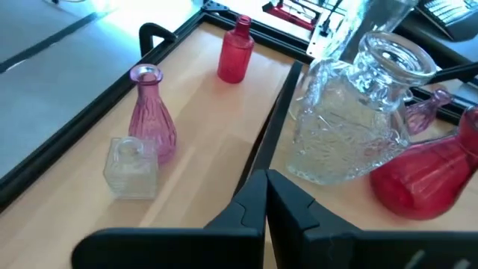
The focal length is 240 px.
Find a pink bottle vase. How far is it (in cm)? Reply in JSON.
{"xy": [151, 125], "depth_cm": 31.3}
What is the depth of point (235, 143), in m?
0.417
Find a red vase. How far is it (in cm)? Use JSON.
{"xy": [419, 182], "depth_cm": 19.9}
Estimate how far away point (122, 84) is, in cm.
42.1
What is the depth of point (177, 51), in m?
0.531
